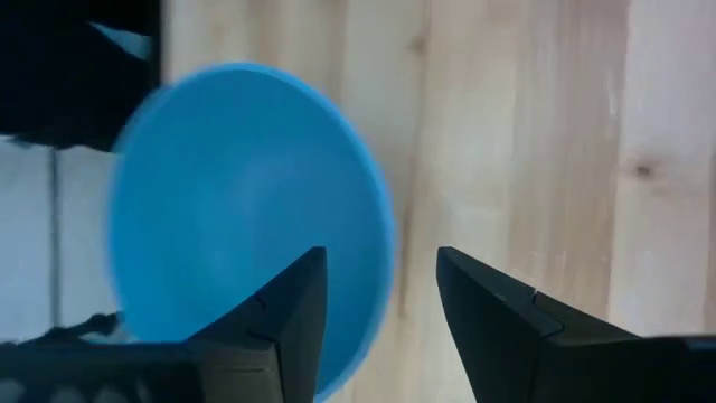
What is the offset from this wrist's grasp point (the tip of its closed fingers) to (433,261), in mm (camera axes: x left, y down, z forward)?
(-29, 13, 79)

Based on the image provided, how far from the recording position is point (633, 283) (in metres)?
0.156

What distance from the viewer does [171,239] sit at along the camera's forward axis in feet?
0.647

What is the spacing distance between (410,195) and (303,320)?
12.8cm

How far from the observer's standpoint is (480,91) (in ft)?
0.579

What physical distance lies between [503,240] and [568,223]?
0.095 ft

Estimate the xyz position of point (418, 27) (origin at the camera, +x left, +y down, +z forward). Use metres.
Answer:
(-0.032, -0.089, 0.187)

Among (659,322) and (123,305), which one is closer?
(659,322)

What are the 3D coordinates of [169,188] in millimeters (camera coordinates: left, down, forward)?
(99, -6, 192)

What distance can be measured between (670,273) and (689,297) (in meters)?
0.011

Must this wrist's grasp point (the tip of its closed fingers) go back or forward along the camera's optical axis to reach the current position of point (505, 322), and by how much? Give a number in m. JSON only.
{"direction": "back", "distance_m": 0.038}

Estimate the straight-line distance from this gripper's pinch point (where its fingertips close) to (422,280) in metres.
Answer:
0.089

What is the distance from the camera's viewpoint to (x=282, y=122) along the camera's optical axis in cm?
17.9

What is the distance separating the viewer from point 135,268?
0.184 meters

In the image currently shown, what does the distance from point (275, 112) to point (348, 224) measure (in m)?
0.068

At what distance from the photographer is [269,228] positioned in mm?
214

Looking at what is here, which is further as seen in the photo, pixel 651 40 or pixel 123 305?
pixel 123 305

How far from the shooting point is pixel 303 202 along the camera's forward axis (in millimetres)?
206

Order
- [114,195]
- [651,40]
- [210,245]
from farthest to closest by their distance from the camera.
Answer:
1. [210,245]
2. [114,195]
3. [651,40]

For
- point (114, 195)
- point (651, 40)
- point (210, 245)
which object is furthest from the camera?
point (210, 245)

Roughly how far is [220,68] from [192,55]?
0.397 ft

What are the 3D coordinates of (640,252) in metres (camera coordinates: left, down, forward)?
(-0.121, 0.022, 0.154)

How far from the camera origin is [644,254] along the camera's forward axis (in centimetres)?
15.4

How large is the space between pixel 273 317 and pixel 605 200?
0.515 feet

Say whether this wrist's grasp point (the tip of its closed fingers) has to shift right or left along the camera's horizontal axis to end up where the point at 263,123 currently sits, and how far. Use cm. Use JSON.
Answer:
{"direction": "left", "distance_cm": 5.7}

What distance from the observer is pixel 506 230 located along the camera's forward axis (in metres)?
0.175

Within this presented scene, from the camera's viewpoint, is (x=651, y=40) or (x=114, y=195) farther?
(x=114, y=195)
